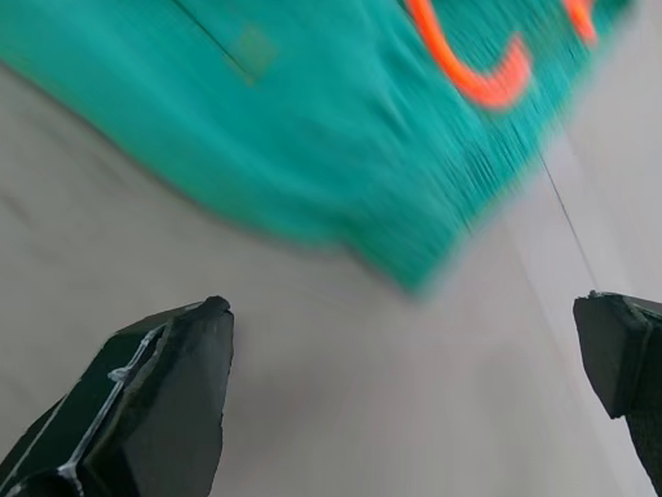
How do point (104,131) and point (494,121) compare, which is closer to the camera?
point (104,131)
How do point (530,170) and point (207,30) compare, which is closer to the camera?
point (207,30)
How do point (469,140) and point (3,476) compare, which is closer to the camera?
point (3,476)
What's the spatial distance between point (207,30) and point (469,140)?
7.9 cm
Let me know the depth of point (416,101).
13.6 cm
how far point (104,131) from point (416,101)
7.8 cm
